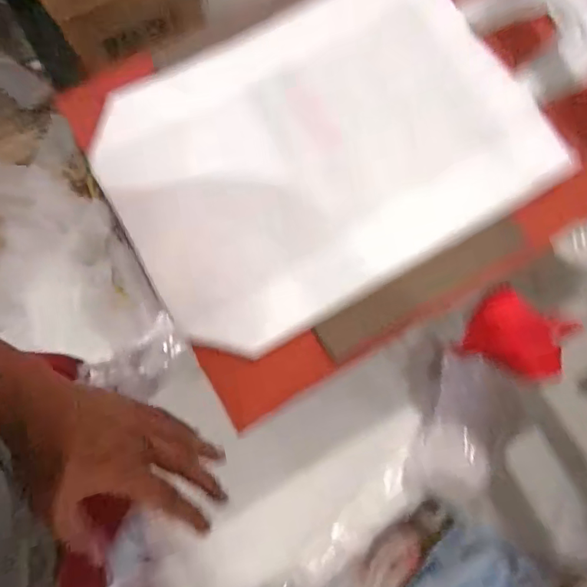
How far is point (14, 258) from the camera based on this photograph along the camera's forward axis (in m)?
1.455

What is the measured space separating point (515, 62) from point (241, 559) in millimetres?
716

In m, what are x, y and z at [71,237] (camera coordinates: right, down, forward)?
(-0.688, -0.175, 1.432)

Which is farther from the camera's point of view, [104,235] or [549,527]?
[104,235]

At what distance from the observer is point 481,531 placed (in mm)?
786

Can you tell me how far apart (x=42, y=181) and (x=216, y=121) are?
1162 millimetres

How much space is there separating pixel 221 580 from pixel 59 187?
1198 mm

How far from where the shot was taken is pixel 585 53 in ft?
1.637

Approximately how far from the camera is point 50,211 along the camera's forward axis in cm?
141.6

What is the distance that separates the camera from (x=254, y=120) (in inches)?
19.18

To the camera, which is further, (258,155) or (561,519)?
(561,519)

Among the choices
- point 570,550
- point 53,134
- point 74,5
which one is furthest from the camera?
point 53,134

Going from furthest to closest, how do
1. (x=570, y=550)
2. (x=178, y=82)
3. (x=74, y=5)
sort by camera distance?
(x=74, y=5) → (x=570, y=550) → (x=178, y=82)

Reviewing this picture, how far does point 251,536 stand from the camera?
679mm

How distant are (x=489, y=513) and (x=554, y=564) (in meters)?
0.102

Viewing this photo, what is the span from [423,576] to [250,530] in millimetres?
309

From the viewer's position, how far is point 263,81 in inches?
18.96

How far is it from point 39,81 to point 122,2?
533 mm

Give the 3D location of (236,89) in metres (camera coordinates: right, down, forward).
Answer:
(-0.061, -0.217, 0.483)

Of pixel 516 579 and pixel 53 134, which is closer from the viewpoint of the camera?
pixel 516 579

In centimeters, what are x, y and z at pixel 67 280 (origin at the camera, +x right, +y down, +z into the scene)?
(-71.1, -4.4, 146.5)

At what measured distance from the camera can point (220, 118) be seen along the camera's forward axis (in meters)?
0.482

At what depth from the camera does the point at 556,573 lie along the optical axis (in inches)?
28.28
